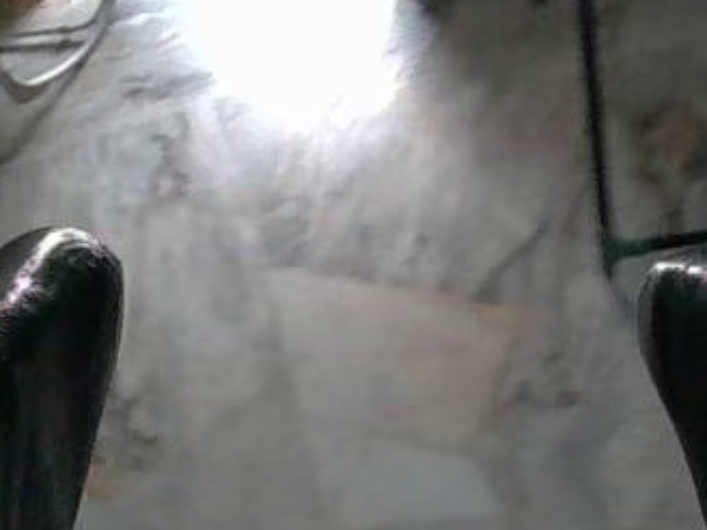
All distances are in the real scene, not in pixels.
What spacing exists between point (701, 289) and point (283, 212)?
1072 millimetres

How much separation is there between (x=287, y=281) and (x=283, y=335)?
0.09m

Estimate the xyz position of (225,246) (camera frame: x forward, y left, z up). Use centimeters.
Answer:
(112.2, 16.5, 2.4)

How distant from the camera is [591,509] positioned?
2.636 ft

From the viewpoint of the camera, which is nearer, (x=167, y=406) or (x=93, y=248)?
(x=93, y=248)

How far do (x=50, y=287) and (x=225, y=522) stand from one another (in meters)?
0.81

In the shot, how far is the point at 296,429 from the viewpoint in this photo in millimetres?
904

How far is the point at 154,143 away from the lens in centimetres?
132.1

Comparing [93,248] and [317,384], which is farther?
[317,384]

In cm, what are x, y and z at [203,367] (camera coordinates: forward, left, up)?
(98.1, 16.8, -11.4)

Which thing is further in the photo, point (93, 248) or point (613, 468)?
point (613, 468)

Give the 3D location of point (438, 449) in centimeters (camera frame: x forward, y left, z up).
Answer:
(86.3, -8.3, -17.9)

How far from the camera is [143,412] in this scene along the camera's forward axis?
3.124 ft

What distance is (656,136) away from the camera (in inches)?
44.19

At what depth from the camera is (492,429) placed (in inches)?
34.16

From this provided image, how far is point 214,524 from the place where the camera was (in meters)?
0.85

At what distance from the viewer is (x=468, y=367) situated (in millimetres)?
919

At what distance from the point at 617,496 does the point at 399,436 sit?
0.21m

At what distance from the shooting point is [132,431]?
3.071 ft

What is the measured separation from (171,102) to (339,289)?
1.795 ft

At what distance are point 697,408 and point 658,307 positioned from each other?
13 millimetres
